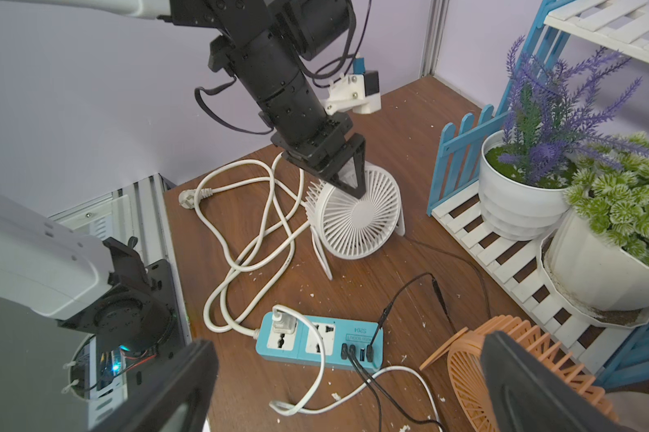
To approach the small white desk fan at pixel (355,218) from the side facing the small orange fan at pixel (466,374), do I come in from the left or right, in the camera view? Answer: Right
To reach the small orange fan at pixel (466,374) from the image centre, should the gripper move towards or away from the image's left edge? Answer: Away from
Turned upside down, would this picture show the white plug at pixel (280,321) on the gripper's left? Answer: No
